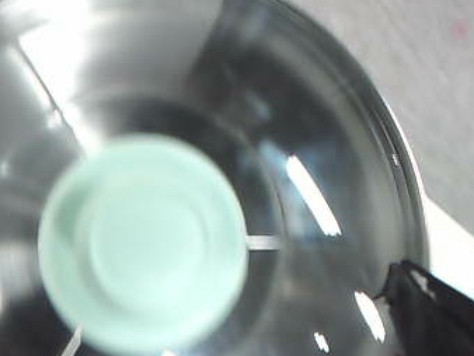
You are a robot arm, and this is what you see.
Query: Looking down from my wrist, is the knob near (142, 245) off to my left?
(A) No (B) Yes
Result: B
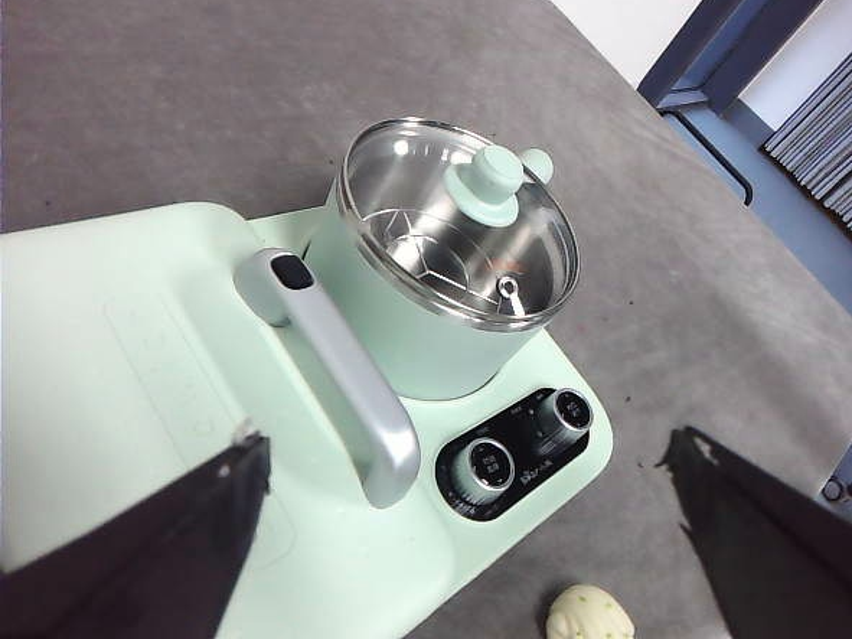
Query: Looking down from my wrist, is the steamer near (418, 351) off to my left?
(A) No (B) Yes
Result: B
